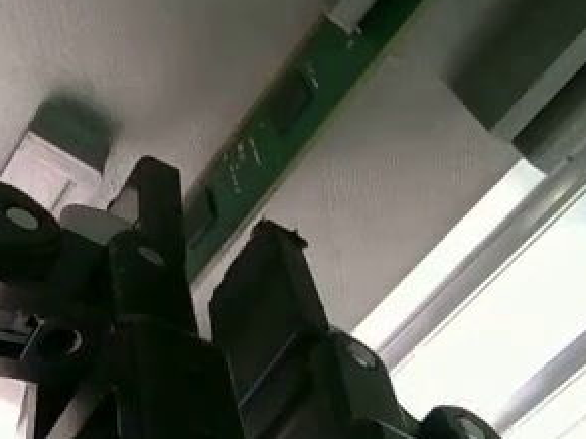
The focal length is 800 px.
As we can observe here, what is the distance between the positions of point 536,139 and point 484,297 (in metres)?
0.061

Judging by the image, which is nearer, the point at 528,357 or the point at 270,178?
the point at 270,178

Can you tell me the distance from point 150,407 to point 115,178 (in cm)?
9.4

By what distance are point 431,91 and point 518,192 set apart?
0.125 feet

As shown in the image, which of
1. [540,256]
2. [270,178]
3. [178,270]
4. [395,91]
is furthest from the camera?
[540,256]

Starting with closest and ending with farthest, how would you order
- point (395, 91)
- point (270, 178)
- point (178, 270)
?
point (178, 270), point (270, 178), point (395, 91)

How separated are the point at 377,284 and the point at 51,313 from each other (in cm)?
10.0

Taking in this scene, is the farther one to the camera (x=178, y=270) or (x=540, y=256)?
(x=540, y=256)

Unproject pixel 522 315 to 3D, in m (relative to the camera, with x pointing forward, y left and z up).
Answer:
(0.208, -0.056, -0.024)

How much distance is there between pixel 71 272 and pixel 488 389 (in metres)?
0.141

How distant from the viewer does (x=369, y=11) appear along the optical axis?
14.3 centimetres

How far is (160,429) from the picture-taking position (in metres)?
0.080

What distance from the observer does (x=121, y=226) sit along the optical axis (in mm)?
126

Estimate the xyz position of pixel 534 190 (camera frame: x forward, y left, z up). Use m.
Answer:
(0.192, -0.053, 0.006)

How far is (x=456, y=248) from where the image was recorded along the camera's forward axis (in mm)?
196

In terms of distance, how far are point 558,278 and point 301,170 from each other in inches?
2.89

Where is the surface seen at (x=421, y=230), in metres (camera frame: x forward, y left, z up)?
(0.184, -0.028, -0.003)

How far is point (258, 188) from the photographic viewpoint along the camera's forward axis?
149 millimetres

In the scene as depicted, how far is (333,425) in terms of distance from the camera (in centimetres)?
10.7

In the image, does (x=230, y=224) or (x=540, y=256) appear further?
(x=540, y=256)

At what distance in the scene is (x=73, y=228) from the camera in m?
0.119

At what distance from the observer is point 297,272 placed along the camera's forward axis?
0.145 m

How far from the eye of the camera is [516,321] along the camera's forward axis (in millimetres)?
209
